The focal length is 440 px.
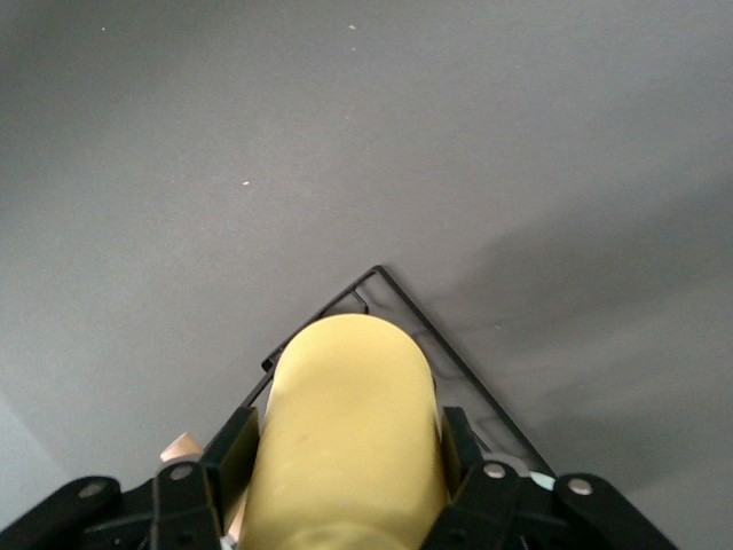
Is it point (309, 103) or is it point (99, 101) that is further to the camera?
point (99, 101)

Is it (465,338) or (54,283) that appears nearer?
(465,338)

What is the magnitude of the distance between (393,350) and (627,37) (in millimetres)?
236

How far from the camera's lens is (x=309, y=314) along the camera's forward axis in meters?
0.349

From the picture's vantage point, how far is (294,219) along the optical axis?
32.9cm

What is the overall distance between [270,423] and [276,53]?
0.817 ft

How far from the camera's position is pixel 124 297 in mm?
380

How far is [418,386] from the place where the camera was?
15.8 centimetres

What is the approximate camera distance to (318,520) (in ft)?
0.359

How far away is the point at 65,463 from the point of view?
1.491 feet

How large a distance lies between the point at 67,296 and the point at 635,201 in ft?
1.502

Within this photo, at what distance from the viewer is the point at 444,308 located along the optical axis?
0.326 meters

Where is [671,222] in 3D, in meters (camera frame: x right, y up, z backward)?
(0.192, 0.034, -0.279)

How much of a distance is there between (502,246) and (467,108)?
9.4cm

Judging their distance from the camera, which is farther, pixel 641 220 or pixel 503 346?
pixel 503 346

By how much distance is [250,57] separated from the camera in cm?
30.1

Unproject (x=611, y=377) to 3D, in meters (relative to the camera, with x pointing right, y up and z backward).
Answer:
(0.173, -0.072, -0.316)

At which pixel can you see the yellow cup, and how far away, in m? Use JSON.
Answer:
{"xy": [349, 435], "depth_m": 0.127}
